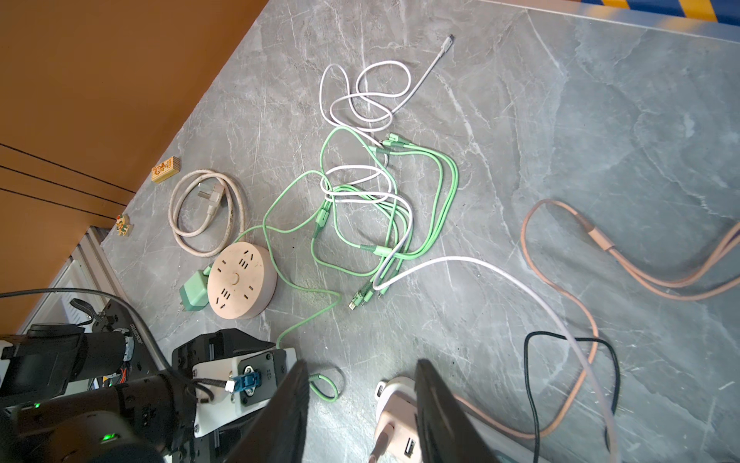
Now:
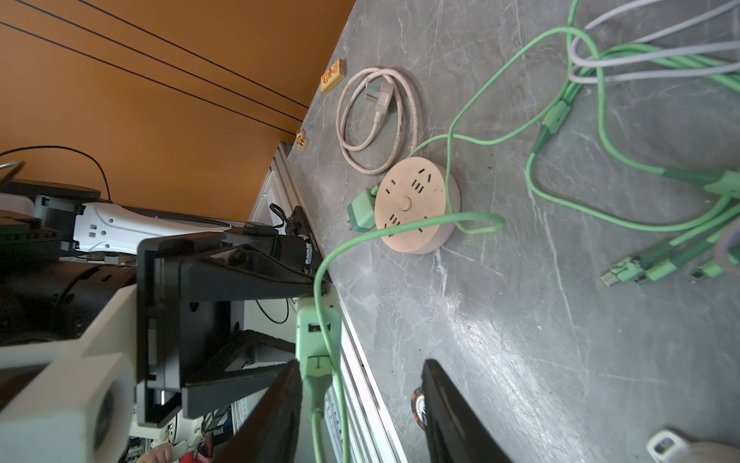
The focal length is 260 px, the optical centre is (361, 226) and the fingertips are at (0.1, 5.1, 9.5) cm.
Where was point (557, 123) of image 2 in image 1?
[323, 221]
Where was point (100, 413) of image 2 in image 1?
out of view
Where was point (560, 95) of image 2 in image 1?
[322, 205]
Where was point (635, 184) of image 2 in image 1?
[357, 253]
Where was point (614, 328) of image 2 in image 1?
[358, 334]
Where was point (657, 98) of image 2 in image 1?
[359, 211]
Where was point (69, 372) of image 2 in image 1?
out of view
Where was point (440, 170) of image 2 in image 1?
[260, 251]
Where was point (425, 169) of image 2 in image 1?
[249, 251]
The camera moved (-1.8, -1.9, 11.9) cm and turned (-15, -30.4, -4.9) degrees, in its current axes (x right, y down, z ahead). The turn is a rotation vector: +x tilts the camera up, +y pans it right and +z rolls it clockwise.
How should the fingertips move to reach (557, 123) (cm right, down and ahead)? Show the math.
In image 1: (323, 221)
Lens distortion: small
With the camera's turn undone = (323, 221) rotated by (15, 30.4, 4.9) degrees = (473, 149)
Shift in x = 473 - 557 = -84 px
Pixels from centre = 473 - 361 = 112 px
Depth = (focal length · move right - pixels from centre · move ahead) / shift = (260 · (-1.8) - 112 · 11.9) / (-84) = (-468 - 1332.8) / (-84) = -1800.8 / (-84) = 21.4 cm
Right of the camera ≈ 16.2 cm
Down from the camera ≈ -7.9 cm
Offset = (right, down, depth) - fingertips = (16.2, -7.9, 21.4) - (0.1, 5.1, 9.5) = (16.1, -13.0, 11.9) cm
Between the fingers? no
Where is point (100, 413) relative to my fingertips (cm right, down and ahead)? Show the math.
In image 1: out of view, so can't triangulate
Estimated depth ≈ 8.3 cm
Right of the camera ≈ -8.4 cm
Down from the camera ≈ 5.6 cm
Offset = (right, down, depth) - fingertips = (-8.4, 5.6, 8.3) - (0.1, 5.1, 9.5) = (-8.5, 0.5, -1.2) cm
Between the fingers? no
